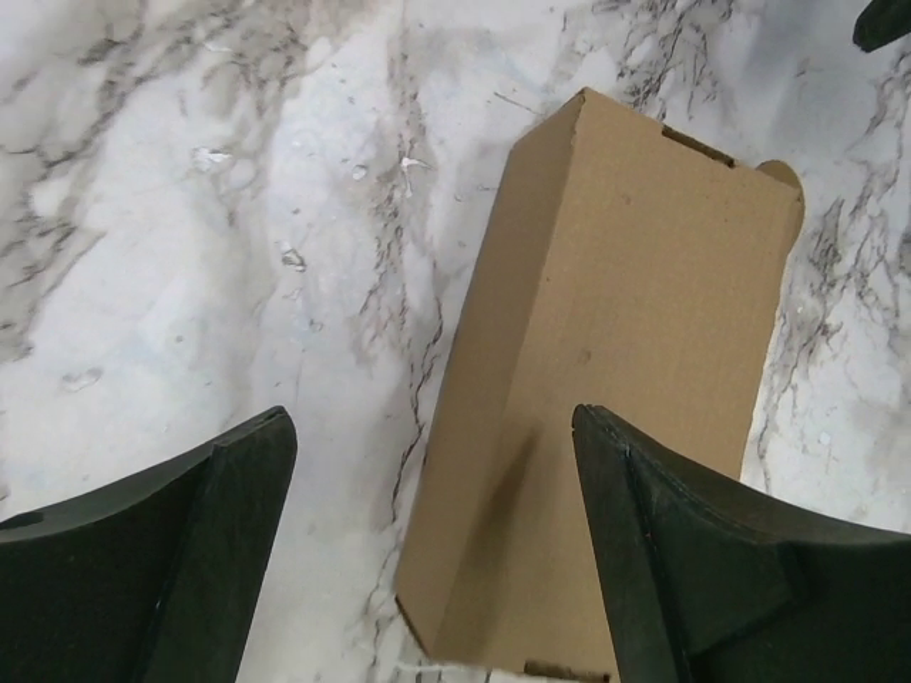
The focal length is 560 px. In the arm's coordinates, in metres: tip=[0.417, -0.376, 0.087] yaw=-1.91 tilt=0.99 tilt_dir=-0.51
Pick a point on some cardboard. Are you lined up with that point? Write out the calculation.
Cardboard: pixel (628, 278)
Spot straight below the gripper: (396, 413)
Error right in the image ~ 0.064 m
Error up in the image ~ 0.044 m
Image right, in the arm's axes = (cos(yaw), sin(yaw)) = (cos(-1.91), sin(-1.91)) = (-0.333, -0.943)
Image up, in the arm's axes = (-sin(yaw), cos(yaw)) = (0.943, -0.333)
Move = error right * image right + error up * image up = 0.064 * (-0.333, -0.943) + 0.044 * (0.943, -0.333) = (0.020, -0.075) m
New position = tip + move = (0.417, -0.376) + (0.020, -0.075) = (0.437, -0.451) m
Length of the move = sqrt(0.020**2 + (-0.075)**2) = 0.078 m
Lined up (within 0.02 m)? 0.078 >= 0.02, so no
